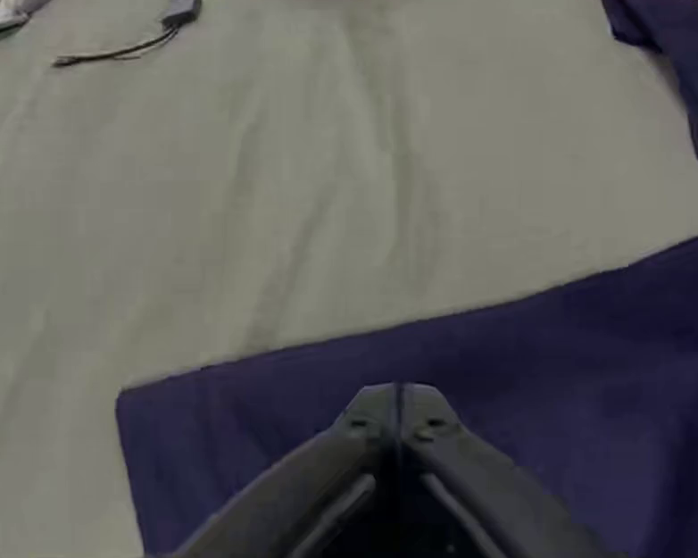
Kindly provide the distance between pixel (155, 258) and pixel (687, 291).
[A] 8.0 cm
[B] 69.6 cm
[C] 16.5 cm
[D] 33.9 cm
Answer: D
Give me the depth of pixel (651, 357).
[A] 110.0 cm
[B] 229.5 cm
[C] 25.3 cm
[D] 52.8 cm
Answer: C
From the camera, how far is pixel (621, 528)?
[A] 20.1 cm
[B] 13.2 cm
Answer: A
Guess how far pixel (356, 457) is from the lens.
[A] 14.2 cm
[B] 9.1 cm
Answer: B
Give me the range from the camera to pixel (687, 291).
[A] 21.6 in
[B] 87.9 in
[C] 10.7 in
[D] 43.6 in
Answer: C
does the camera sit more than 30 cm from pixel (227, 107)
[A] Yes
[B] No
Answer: A
